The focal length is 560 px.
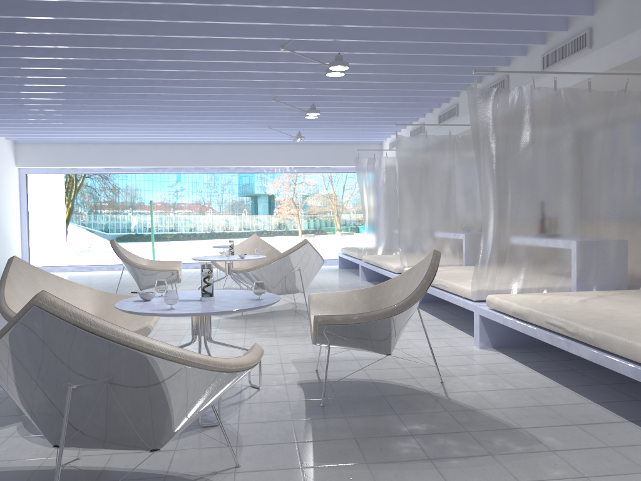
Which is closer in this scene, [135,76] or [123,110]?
[135,76]

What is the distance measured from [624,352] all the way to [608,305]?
94cm

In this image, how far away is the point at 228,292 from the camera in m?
3.14

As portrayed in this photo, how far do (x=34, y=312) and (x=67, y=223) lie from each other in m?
11.8

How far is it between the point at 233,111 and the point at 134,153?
3.75 m

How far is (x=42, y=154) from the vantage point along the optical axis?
10.4 metres

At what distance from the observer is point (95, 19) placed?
4151mm

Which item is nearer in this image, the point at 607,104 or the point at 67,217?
the point at 607,104

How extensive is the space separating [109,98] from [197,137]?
3.24 metres

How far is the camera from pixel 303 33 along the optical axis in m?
4.66

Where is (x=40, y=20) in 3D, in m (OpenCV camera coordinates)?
(-2.23, -1.75, 4.41)

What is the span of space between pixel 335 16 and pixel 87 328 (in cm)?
355

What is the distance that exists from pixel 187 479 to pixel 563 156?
3360mm

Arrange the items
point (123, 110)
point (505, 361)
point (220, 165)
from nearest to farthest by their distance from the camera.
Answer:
point (505, 361) < point (123, 110) < point (220, 165)

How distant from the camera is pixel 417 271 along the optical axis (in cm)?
320

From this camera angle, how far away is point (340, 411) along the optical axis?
270cm

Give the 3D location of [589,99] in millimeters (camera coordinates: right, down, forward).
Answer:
(1957, -1023, 4041)

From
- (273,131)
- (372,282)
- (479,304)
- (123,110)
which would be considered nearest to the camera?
(479,304)

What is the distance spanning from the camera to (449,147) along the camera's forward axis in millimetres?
6199

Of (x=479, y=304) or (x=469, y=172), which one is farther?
(x=469, y=172)

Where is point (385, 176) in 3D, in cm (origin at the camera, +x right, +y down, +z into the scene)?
(97, -95, 833)

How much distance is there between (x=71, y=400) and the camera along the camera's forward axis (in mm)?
1632

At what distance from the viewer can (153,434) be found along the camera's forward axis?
5.65ft
